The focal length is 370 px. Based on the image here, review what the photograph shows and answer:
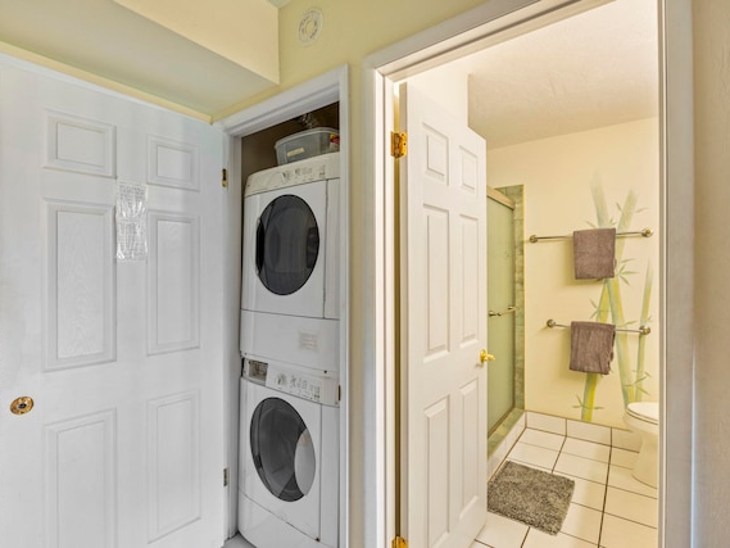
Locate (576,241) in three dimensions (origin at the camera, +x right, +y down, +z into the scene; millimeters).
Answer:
(1634, -248, 2818)

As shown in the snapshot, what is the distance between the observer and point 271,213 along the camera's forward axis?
5.74 feet

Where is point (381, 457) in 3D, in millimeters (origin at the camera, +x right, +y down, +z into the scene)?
(59, 642, 1296)

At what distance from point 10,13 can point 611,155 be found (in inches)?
130

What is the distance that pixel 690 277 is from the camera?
778 millimetres

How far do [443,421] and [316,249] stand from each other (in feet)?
2.90

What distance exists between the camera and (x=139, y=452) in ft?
4.91

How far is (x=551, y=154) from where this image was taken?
2960 millimetres

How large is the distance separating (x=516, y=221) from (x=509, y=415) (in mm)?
1622

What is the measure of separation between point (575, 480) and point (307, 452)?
72.4 inches

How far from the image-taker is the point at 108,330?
142 centimetres

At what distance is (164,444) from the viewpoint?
157 centimetres

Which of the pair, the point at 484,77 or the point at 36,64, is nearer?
the point at 36,64

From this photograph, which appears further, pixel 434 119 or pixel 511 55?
pixel 511 55

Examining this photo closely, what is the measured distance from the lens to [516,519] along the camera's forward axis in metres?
1.97

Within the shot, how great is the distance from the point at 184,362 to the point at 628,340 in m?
2.90

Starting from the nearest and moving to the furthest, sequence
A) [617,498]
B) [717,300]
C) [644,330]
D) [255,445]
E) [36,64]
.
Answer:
[717,300]
[36,64]
[255,445]
[617,498]
[644,330]

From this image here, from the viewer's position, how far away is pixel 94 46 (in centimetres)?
127

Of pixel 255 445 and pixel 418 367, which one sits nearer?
pixel 418 367

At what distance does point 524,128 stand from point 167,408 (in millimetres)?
2885

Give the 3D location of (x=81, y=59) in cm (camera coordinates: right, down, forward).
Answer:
(-101, -77, 135)

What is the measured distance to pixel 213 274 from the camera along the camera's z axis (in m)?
1.74

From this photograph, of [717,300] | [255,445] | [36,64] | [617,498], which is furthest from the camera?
[617,498]
